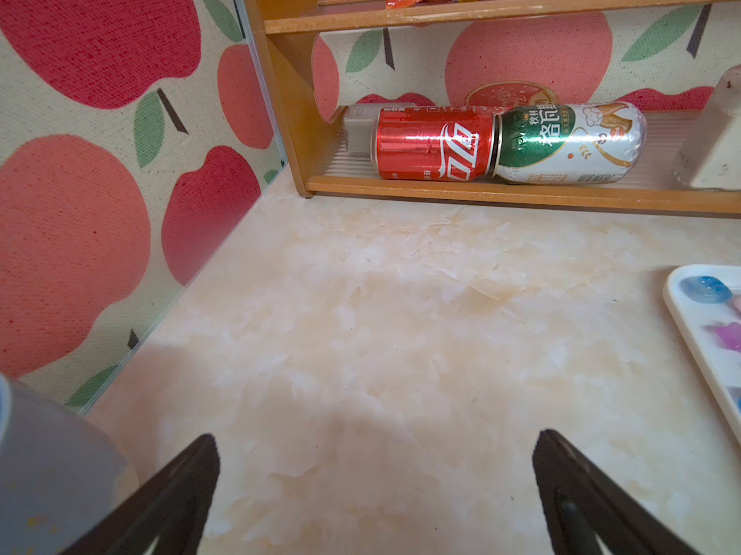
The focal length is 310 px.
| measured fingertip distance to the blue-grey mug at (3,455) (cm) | 12.7 |
